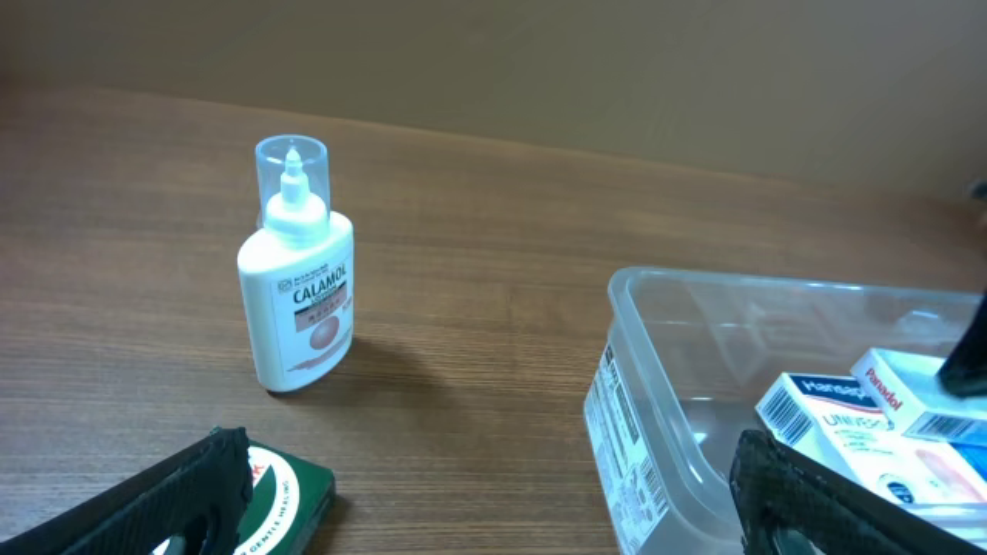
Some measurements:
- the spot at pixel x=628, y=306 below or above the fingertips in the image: Above.
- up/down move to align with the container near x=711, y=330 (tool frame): 8.1cm down.
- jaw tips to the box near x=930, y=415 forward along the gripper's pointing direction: 14.1cm.
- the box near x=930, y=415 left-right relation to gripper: Right.
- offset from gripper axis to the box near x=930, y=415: 24.0cm to the right; 11.5cm down.
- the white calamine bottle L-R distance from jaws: 9.0cm to the left.
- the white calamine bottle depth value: 22.9cm.
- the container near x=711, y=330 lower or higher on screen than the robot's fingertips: Higher.
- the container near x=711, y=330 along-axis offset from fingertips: 17.4cm.
